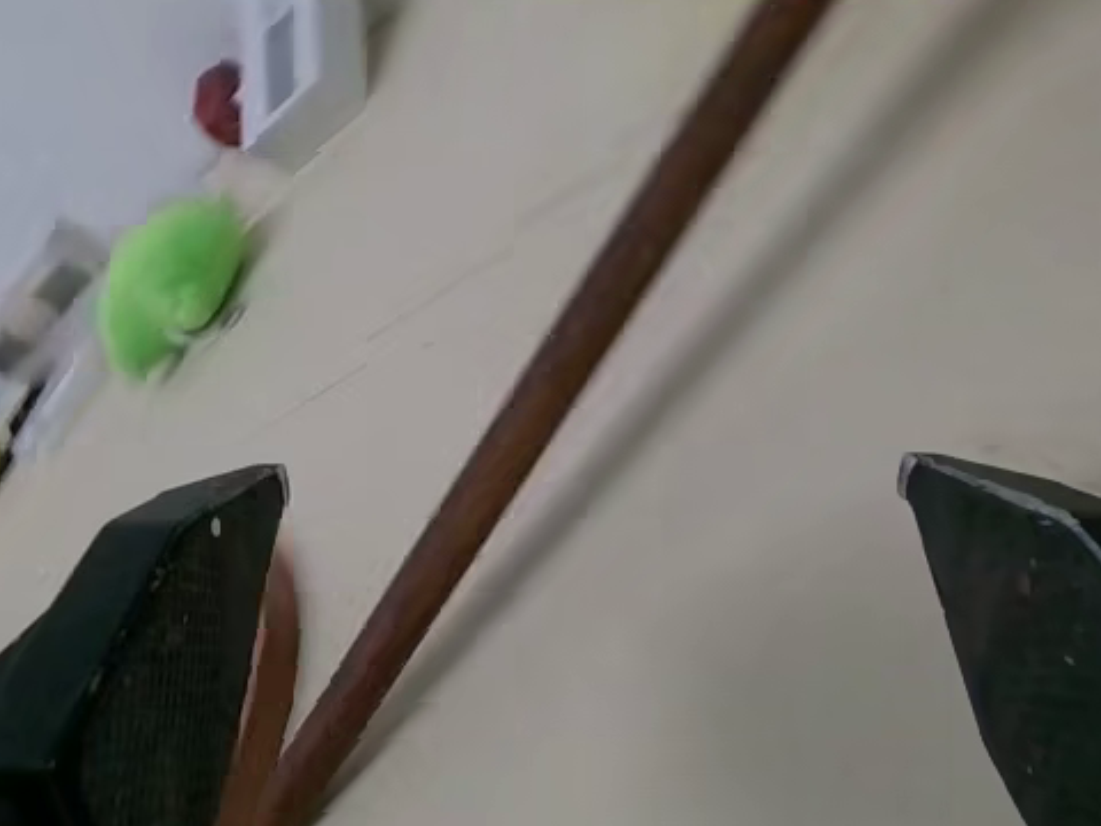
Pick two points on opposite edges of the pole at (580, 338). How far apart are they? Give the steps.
True size ≈ 1.1 cm
Edges: (553, 321), (604, 354)
Size in pixels = √((604 - 553)² + (354 - 321)²) = 61 px
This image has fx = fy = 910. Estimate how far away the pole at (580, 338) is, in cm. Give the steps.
Distance = focal length · true size / size in pixels = 910 · 1.1 / 61 = 16.4 cm
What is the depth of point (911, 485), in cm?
10.1
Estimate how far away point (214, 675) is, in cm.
8.0
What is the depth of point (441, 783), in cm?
17.8
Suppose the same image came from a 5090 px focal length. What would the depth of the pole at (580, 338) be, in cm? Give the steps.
Distance = focal length · true size / size in pixels = 5090 · 1.1 / 61 = 91.8 cm
